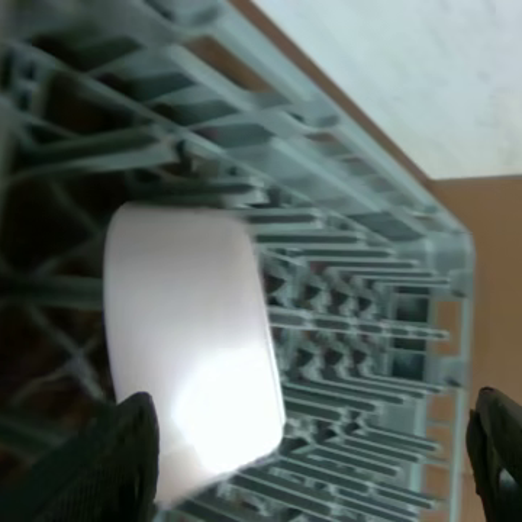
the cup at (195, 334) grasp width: 5.5 cm
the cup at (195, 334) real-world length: 10.1 cm
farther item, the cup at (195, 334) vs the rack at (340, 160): The rack
